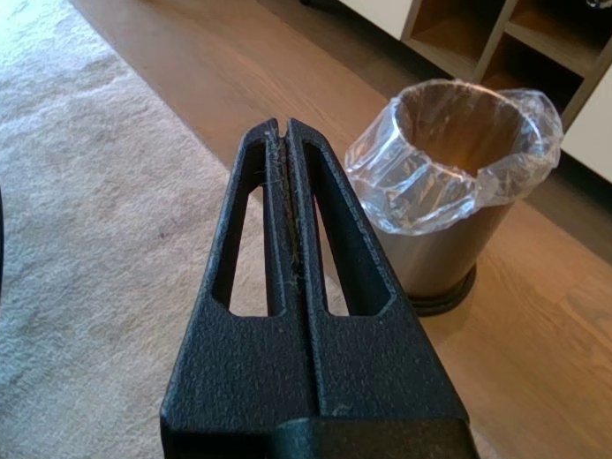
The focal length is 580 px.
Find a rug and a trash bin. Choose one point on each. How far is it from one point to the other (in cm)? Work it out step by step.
Rug: at (112, 177), depth ~ 107.7 cm
Trash bin: at (457, 149), depth ~ 88.0 cm
Offset in the image plane ~ 57.0 cm
Depth offset = 107.7 - 88.0 = 19.7 cm
Total distance = sqrt(offset in the image plane**2 + depth offset**2) = sqrt(57.0**2 + 19.7**2) = 60.3 cm
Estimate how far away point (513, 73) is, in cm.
112.1
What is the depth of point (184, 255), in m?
0.968
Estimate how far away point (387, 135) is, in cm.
75.2
